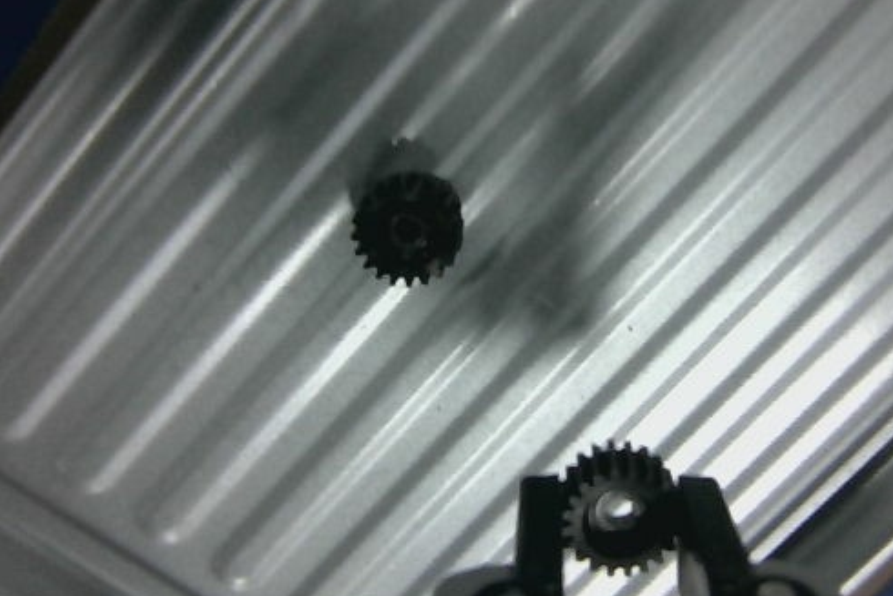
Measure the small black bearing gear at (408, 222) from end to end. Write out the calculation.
Actual size ≈ 2.2 cm
Edge pixels: (408, 172), (408, 283)
Size in pixels = 283 - 172 = 111 px
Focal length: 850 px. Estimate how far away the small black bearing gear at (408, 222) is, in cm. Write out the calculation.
Distance from the camera = focal length · actual size / size in pixels = 850 · 2.2 / 111 = 16.8 cm
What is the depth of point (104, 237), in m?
0.169
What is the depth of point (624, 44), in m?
0.169
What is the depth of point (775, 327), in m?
0.189
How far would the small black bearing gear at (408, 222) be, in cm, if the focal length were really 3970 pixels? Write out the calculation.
Distance from the camera = focal length · actual size / size in pixels = 3970 · 2.2 / 111 = 78.7 cm
